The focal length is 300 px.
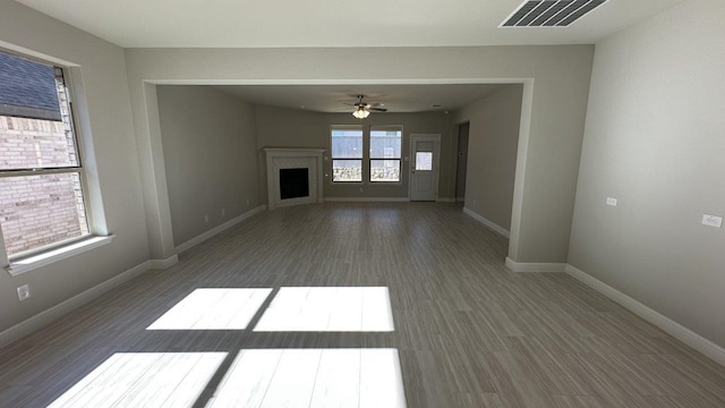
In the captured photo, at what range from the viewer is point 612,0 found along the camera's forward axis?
2350mm

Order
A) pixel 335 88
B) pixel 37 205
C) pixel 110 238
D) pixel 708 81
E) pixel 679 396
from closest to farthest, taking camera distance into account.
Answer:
pixel 679 396
pixel 708 81
pixel 37 205
pixel 110 238
pixel 335 88

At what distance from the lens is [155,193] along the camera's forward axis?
3742mm

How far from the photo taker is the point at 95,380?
1.98 metres

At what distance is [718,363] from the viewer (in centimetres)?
214

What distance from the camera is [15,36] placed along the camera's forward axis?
92.7 inches

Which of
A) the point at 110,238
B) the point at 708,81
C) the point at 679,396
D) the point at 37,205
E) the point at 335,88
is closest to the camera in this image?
the point at 679,396

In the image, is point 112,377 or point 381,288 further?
point 381,288

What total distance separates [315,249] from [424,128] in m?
5.80

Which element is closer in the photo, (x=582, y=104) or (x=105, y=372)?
(x=105, y=372)

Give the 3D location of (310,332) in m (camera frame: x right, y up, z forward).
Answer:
(-0.44, -1.09, 2.52)

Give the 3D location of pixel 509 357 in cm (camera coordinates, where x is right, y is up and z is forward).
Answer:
(109, -114, 221)

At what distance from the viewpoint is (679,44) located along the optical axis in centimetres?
243

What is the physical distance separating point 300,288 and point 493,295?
2096 millimetres

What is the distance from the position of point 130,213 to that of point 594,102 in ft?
18.1

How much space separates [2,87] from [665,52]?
5.48 metres

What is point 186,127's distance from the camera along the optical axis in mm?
4566

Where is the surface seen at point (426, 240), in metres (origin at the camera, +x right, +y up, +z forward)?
(1.11, -0.64, 5.16)

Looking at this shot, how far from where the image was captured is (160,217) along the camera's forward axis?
3.80 meters

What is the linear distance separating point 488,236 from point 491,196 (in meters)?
1.04

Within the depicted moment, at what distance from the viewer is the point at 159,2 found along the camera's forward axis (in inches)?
94.4

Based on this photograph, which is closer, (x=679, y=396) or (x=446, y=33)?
(x=679, y=396)

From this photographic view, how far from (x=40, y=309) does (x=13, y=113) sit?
166 centimetres
